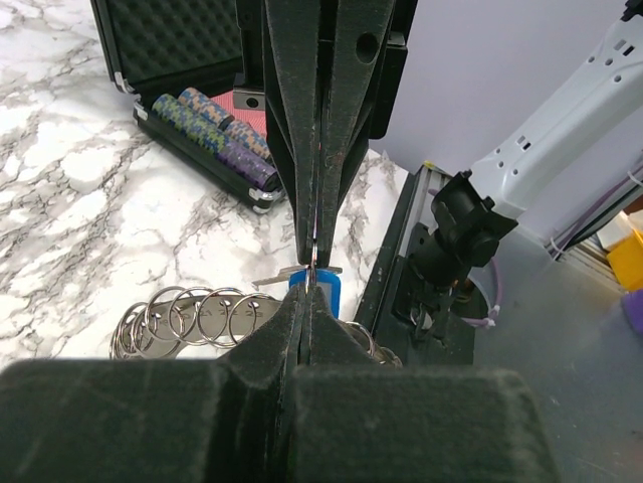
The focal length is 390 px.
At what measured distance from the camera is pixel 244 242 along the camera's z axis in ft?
1.45

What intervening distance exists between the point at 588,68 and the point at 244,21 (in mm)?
343

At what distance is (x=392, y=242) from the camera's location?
22.13 inches

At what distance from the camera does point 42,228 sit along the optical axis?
0.35 metres

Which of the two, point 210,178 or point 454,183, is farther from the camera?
point 210,178

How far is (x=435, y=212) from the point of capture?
0.47 meters

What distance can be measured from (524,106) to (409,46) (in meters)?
0.21

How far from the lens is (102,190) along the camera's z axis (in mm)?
405

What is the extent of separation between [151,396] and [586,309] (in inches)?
30.86

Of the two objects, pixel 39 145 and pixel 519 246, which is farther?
pixel 519 246

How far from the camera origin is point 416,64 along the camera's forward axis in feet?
2.17

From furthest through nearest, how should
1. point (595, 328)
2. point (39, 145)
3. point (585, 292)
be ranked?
1. point (585, 292)
2. point (595, 328)
3. point (39, 145)

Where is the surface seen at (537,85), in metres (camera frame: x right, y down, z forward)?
(0.339, -0.256, 0.620)

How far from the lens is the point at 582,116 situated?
0.35 m

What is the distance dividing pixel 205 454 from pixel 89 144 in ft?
1.62

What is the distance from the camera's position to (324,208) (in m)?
0.15

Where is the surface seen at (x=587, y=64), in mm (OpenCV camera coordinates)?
(240, -165, 355)
